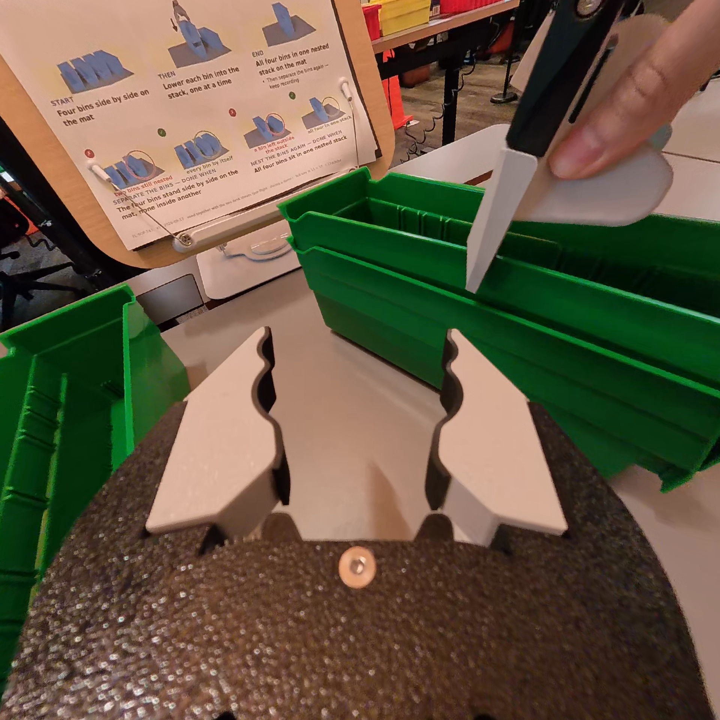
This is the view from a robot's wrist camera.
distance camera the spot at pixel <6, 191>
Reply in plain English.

In this image, the depth of the spot at pixel <6, 191> is roughly 40.9 in.

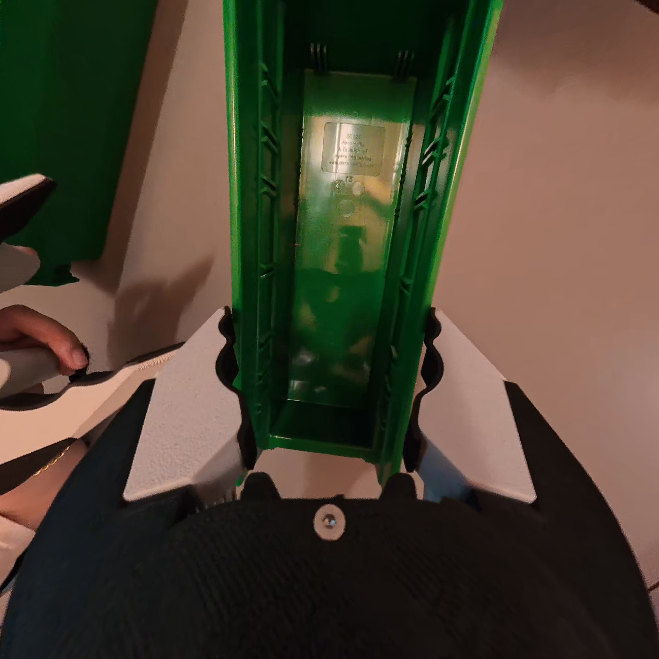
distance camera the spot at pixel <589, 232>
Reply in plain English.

In this image, the depth of the spot at pixel <589, 232> is roughly 9.2 in.

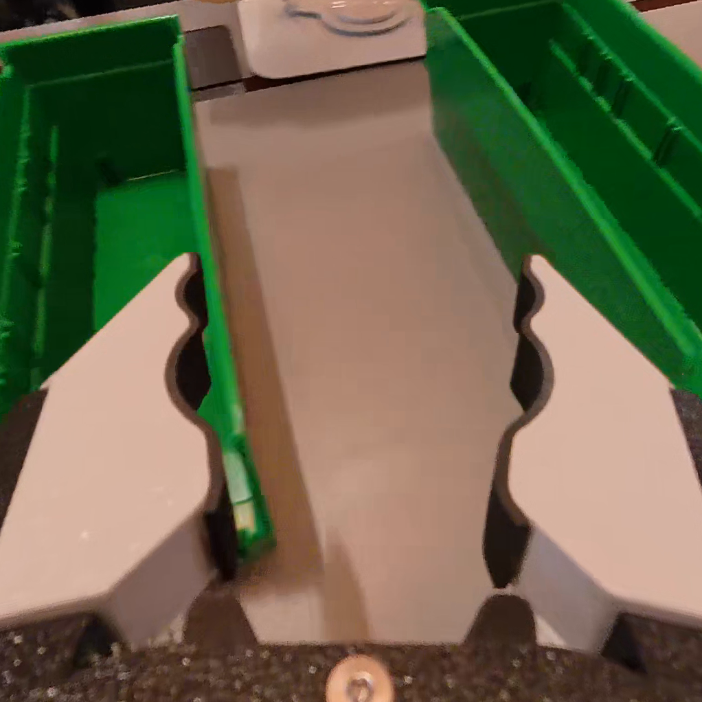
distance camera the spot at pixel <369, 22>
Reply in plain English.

In this image, the depth of the spot at pixel <369, 22> is roughly 18.6 in.

